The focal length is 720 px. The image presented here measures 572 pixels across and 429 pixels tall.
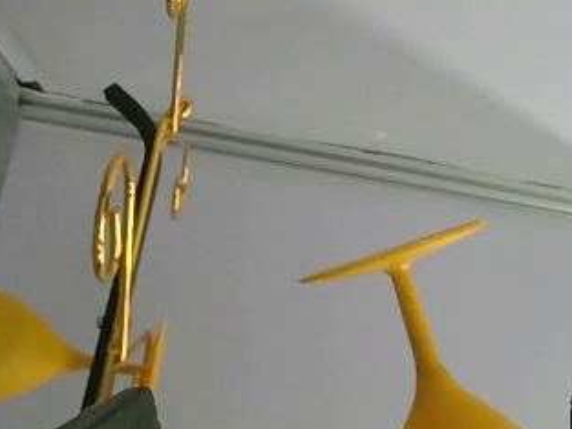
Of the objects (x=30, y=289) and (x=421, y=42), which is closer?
(x=421, y=42)

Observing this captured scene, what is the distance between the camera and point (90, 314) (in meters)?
0.91

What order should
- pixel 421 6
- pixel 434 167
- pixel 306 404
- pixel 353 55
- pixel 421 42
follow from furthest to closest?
pixel 434 167 > pixel 306 404 > pixel 353 55 > pixel 421 42 > pixel 421 6

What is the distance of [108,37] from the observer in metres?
0.80

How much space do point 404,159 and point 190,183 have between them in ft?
0.94

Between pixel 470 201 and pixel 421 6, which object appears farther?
pixel 470 201

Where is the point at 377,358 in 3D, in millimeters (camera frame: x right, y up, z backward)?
(119, -187, -907)

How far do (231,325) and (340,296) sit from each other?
147 mm

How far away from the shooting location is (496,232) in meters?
0.97

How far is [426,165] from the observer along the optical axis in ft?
3.18

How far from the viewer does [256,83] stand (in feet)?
2.74

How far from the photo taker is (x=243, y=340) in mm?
909

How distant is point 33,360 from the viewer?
0.46 m

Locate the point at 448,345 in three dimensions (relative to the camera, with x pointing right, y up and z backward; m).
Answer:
(0.215, -0.173, -0.916)

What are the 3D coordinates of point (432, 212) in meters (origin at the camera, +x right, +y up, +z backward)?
(0.202, 0.002, -0.976)

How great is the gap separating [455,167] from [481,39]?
12.32 inches

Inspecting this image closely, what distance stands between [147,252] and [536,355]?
20.89 inches

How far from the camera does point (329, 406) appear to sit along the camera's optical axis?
0.89m

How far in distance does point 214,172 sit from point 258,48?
0.833 ft

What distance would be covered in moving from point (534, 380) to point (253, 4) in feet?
1.93

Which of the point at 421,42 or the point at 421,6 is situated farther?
the point at 421,42

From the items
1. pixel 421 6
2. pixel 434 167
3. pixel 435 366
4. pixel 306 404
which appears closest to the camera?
pixel 435 366

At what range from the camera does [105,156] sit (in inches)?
38.60
